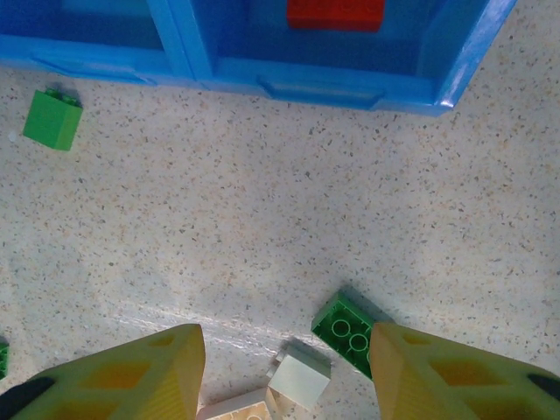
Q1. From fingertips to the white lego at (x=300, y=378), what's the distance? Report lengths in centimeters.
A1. 18.9

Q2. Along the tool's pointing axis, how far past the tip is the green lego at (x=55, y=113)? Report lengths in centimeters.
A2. 20.4

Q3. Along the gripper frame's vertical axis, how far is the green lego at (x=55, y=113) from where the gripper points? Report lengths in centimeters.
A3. 2.5 up

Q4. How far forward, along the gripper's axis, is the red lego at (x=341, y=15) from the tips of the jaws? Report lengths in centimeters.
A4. 18.9

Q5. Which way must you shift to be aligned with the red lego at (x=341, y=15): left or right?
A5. right

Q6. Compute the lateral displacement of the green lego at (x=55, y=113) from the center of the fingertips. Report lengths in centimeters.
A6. 17.9 left

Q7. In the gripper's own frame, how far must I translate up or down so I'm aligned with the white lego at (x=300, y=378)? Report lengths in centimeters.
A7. 15.4 down

